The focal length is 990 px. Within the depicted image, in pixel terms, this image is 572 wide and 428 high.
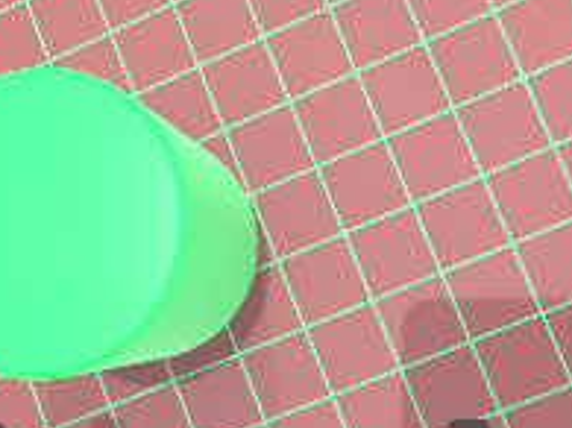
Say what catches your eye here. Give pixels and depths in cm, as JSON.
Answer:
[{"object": "cylinder", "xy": [68, 230], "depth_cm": 14.4}]

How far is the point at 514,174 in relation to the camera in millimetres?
199

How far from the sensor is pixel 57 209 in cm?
14.5

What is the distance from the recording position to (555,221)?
197mm

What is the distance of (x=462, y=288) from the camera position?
0.20 m
